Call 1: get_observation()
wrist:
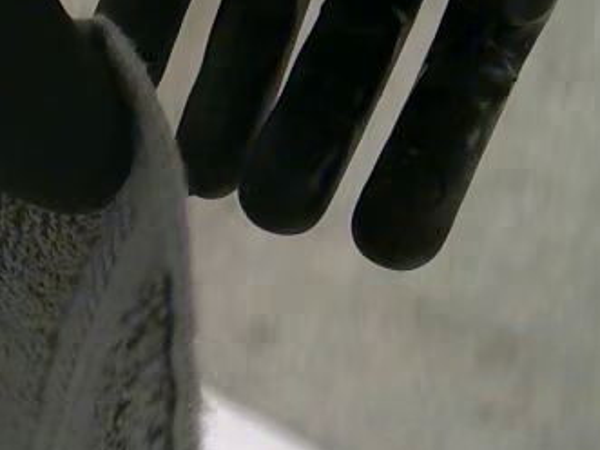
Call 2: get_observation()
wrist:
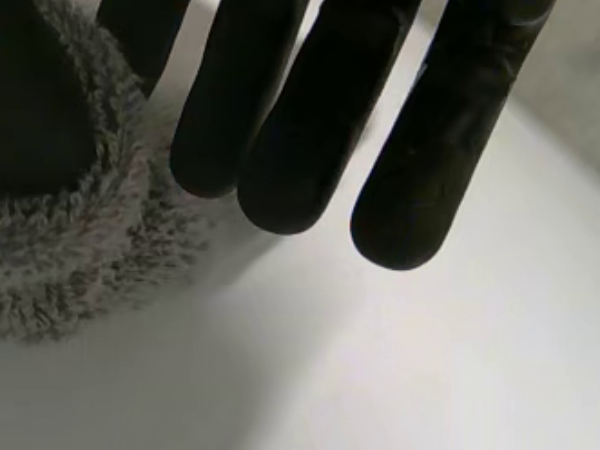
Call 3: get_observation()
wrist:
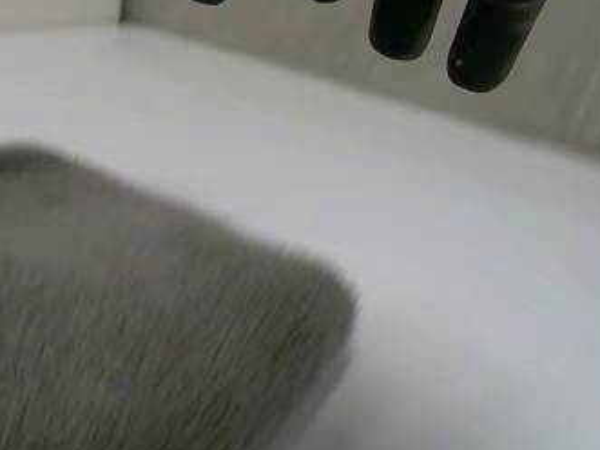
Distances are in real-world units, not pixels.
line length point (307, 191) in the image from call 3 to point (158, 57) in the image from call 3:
13.8 inches.
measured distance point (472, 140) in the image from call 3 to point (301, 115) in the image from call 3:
5.7 inches.
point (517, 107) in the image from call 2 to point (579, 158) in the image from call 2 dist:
2.6 inches.
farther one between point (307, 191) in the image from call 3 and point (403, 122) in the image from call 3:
Point (403, 122) in the image from call 3.
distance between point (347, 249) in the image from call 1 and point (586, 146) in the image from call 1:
7.7 inches.
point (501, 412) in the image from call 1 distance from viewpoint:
24.0 inches.
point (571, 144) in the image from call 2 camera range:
25.3 inches.
